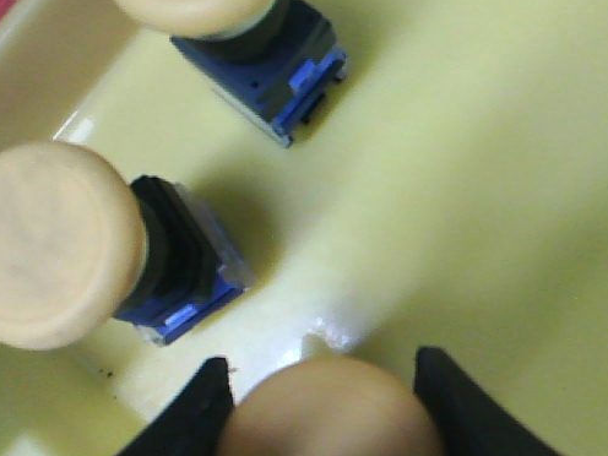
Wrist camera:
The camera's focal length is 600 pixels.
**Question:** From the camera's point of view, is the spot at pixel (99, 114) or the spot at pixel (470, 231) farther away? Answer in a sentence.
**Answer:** Measured from the camera, the farther of the spot at pixel (470, 231) and the spot at pixel (99, 114) is the spot at pixel (99, 114).

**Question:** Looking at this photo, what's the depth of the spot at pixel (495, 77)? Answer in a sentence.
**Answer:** The camera sees the spot at pixel (495, 77) at a depth of 17.7 centimetres.

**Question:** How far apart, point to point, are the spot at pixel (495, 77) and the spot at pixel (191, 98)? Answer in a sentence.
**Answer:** In the real scene, the spot at pixel (495, 77) and the spot at pixel (191, 98) are separated by 9.4 centimetres, point to point.

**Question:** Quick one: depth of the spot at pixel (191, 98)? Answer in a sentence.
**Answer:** The spot at pixel (191, 98) sits 19.5 centimetres from the camera.

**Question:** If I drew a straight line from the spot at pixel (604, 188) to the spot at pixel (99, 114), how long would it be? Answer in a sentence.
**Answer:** The 3D distance between the spot at pixel (604, 188) and the spot at pixel (99, 114) comes to 15.6 centimetres.

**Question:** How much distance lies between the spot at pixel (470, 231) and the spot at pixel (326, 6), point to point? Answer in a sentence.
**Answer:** The actual distance between the spot at pixel (470, 231) and the spot at pixel (326, 6) is close to 8.3 centimetres.

